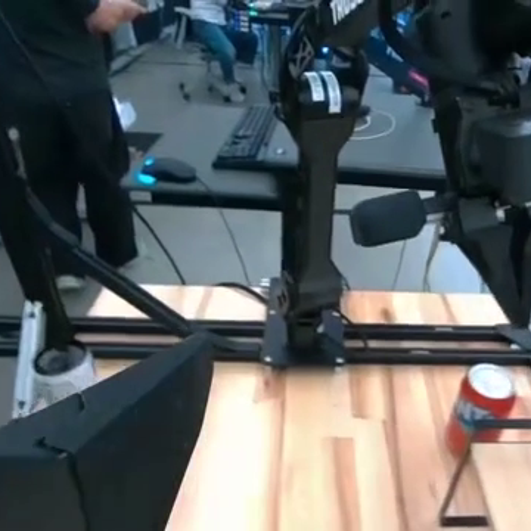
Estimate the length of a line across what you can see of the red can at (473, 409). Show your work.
Real size ≈ 5.5 cm
Opposite edges: (454, 403), (500, 418)
Apparent size = √((500 − 454)² + (418 − 403)²) = 48 px
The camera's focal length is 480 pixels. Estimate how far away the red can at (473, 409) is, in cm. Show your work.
Depth = focal length × real size ÷ apparent size = 480 × 5.5 ÷ 48 = 55.0 cm
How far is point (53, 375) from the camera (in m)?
0.49
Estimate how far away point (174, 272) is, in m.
2.24
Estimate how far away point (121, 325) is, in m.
0.76
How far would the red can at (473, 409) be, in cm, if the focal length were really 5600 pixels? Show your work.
Depth = focal length × real size ÷ apparent size = 5600 × 5.5 ÷ 48 = 641.7 cm
